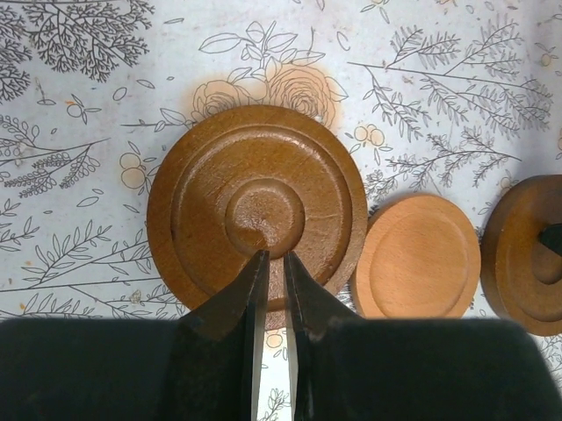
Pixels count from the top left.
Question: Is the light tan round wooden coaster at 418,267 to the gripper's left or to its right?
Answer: right

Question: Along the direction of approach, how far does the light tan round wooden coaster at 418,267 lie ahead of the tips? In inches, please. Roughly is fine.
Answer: 1 in

